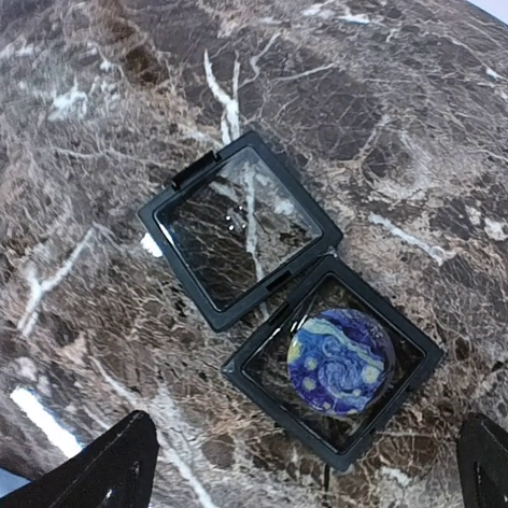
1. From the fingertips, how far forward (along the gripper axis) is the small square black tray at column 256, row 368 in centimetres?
5 cm
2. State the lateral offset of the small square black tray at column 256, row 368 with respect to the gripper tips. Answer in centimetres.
left by 2 cm
